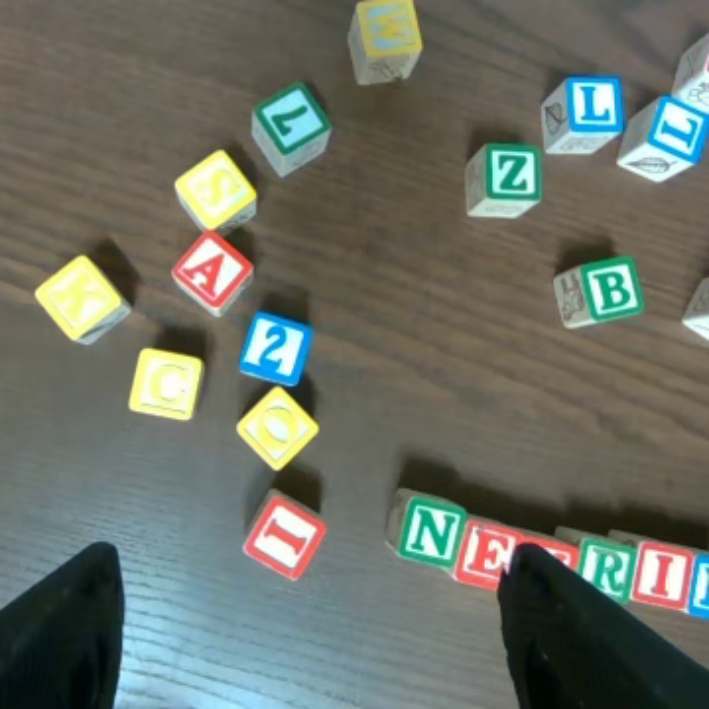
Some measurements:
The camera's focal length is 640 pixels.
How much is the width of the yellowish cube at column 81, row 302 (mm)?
30 millimetres, roughly.
